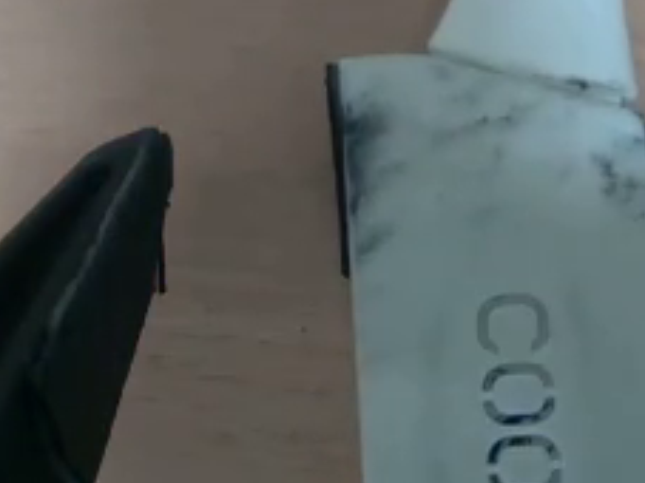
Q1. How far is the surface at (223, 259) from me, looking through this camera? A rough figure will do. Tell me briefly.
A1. Depth: 6 inches.

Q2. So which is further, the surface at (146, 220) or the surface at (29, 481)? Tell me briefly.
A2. I think the surface at (146, 220).

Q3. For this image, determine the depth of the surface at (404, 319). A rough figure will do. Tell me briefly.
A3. About 5 inches.

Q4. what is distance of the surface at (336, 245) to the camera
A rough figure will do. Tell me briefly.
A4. Around 5 inches.

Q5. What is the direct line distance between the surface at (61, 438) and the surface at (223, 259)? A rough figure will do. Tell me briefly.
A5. My estimate is 2 inches.

